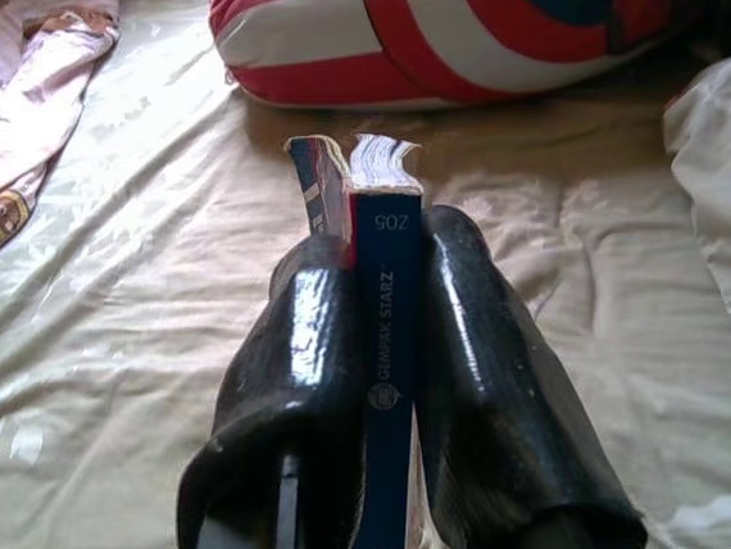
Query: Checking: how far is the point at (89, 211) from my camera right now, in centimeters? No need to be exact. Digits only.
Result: 63
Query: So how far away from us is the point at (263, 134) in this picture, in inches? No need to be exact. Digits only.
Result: 28
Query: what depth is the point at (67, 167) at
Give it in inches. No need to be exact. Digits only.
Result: 28
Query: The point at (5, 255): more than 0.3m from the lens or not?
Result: Yes
